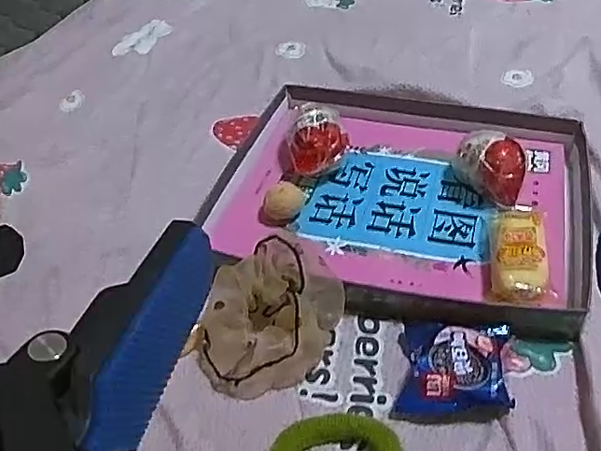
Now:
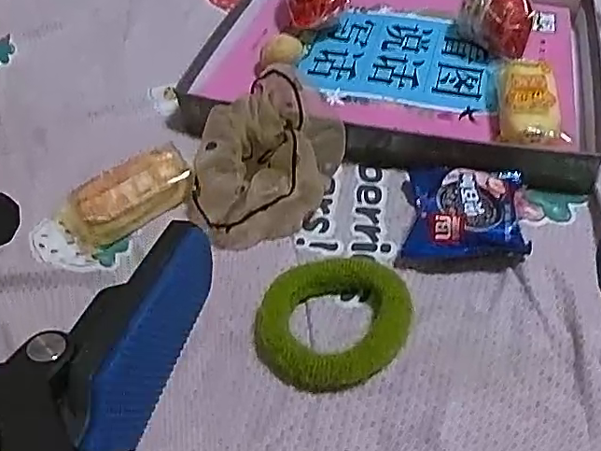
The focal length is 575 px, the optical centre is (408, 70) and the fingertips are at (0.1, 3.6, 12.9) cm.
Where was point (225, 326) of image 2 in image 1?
out of view
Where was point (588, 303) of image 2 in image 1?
[567, 450]
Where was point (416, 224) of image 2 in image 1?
[409, 380]
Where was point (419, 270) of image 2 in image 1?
[412, 421]
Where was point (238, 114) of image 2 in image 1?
[244, 274]
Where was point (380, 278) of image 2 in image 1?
[375, 433]
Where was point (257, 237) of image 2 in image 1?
[263, 388]
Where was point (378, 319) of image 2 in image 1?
out of view
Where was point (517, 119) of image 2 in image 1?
[507, 274]
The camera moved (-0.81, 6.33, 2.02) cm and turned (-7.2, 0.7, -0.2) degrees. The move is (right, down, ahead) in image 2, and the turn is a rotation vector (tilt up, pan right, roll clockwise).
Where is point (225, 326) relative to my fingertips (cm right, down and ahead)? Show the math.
Same point in image 1: out of view, so can't triangulate
Depth by eye ≈ 27.3 cm
Right of the camera ≈ -9.7 cm
Down from the camera ≈ 13.6 cm
Offset = (right, down, depth) - fingertips = (-9.7, 13.6, 27.3) - (0.1, 3.6, 12.9) = (-9.8, 10.0, 14.4) cm
Would the fingertips close on that exact spot? no
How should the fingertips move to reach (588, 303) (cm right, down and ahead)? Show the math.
Same point in image 1: (567, 450)
Lens distortion: too large to triangulate
Depth by eye ≈ 28.5 cm
Right of the camera ≈ 9.9 cm
Down from the camera ≈ 12.7 cm
Offset = (right, down, depth) - fingertips = (9.9, 12.7, 28.5) - (0.1, 3.6, 12.9) = (9.8, 9.1, 15.6) cm
Would the fingertips close on that exact spot? no
